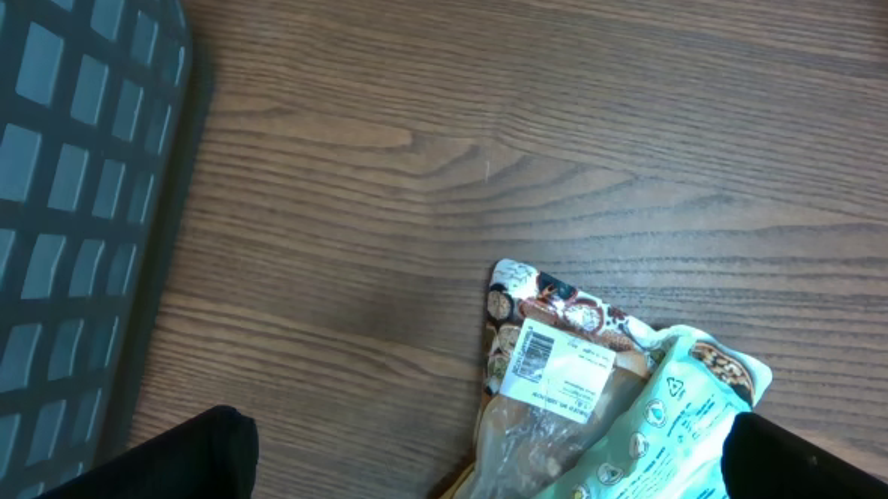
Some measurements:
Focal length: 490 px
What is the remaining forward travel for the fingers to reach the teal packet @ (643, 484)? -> 8.4 cm
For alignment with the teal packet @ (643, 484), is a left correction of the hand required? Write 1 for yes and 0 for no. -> 0
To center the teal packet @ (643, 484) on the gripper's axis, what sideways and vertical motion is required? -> right: 7.3 cm / down: 11.6 cm
